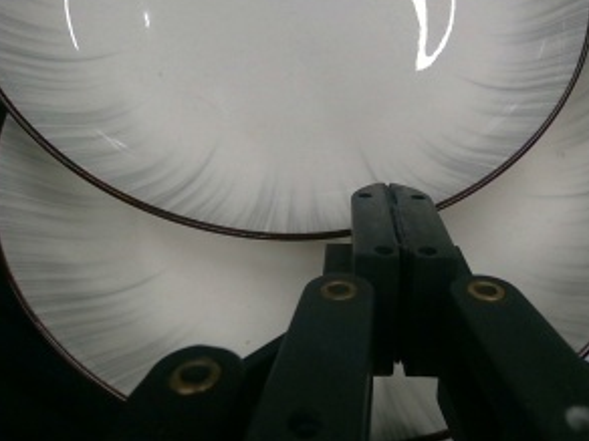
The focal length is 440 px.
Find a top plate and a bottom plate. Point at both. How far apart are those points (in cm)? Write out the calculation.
Top plate: pixel (234, 93), depth: about 16.3 cm
Bottom plate: pixel (138, 286), depth: about 12.6 cm
Offset across the image: about 6.8 cm
Depth offset = 16.3 - 12.6 = 3.7 cm
Distance = sqrt(offset across the image^2 + depth offset^2) = sqrt(6.8^2 + 3.7^2) = 7.7 cm
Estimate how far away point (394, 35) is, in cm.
17.2
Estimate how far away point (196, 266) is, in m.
0.137
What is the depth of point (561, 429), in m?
0.045
